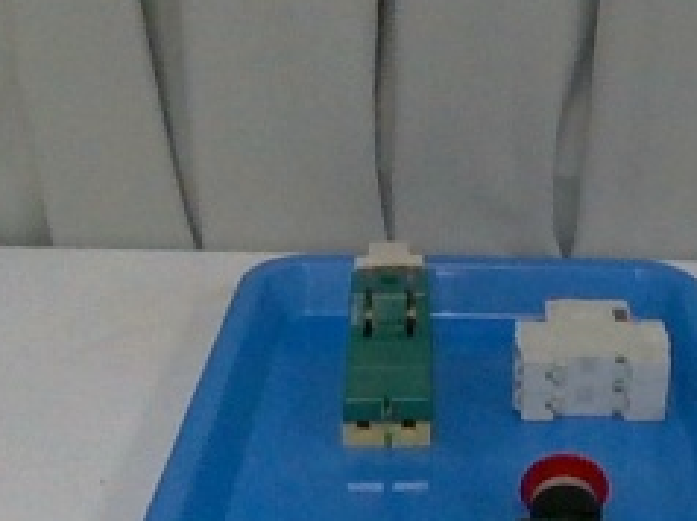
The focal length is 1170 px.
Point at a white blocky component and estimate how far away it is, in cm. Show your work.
Position in the image: (587, 358)
Endpoints: (516, 360), (669, 360)
Apparent size = 669 - 516 = 153 px
Actual size ≈ 7.5 cm
Distance from the camera = focal length * actual size / apparent size = 1170 * 7.5 / 153 = 57.4 cm
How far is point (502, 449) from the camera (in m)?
0.569
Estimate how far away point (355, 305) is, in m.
0.611
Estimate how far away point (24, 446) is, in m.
0.566
